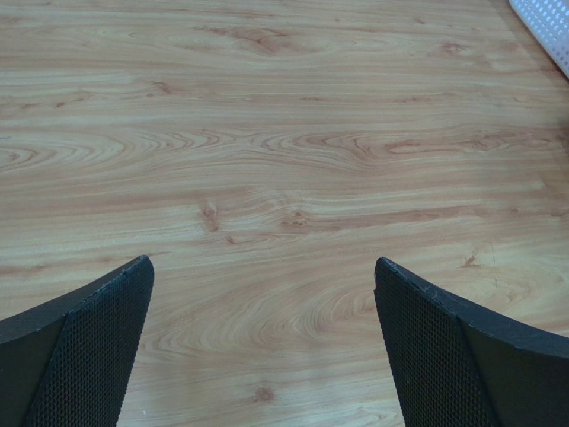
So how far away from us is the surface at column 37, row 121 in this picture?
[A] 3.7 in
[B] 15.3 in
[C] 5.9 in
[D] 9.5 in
[B]
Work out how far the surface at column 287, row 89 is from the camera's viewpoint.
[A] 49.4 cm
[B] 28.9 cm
[A]
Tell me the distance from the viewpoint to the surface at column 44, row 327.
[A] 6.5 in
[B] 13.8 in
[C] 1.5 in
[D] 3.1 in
[D]
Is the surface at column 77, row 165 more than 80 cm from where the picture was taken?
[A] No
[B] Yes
[A]
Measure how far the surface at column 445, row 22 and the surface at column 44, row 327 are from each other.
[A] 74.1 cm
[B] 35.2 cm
[A]
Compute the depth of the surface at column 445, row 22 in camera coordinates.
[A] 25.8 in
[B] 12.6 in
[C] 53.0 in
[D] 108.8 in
[A]
